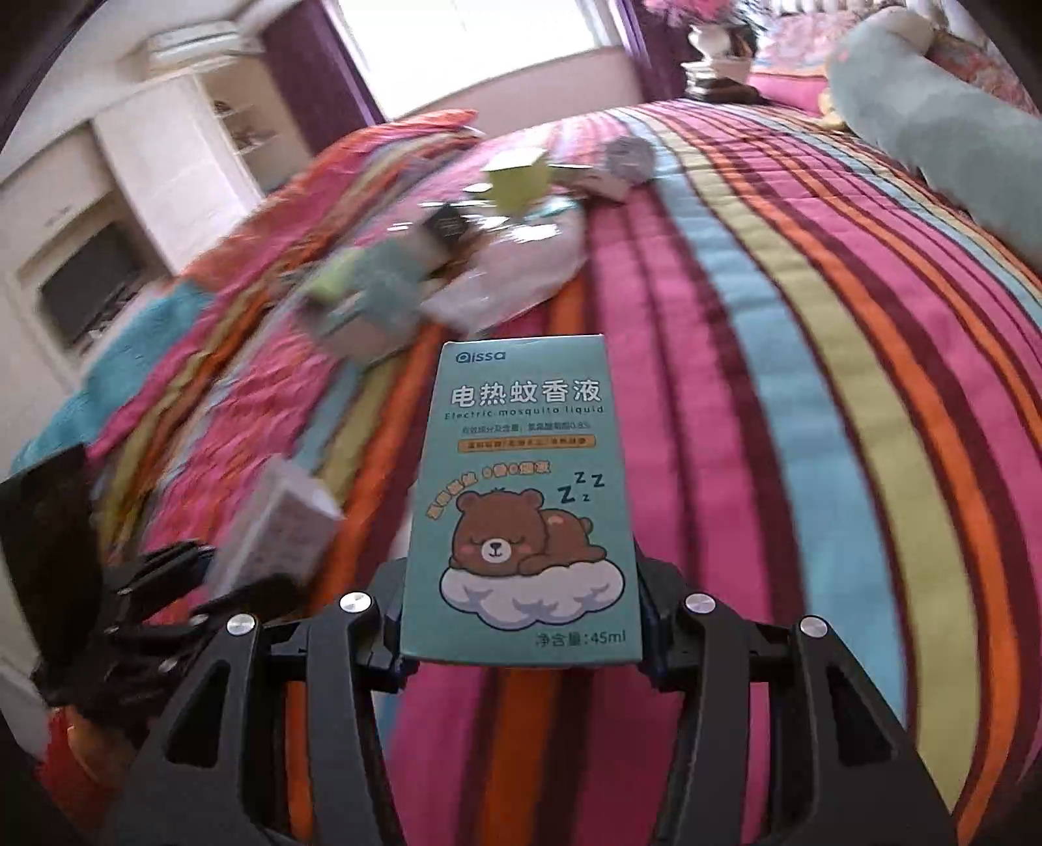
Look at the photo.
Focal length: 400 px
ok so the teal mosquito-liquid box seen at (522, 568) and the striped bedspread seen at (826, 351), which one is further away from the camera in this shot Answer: The striped bedspread.
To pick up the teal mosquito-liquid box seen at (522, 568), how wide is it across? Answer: 1.8 in.
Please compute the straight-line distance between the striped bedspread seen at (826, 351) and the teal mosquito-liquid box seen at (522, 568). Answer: 6.7 in.
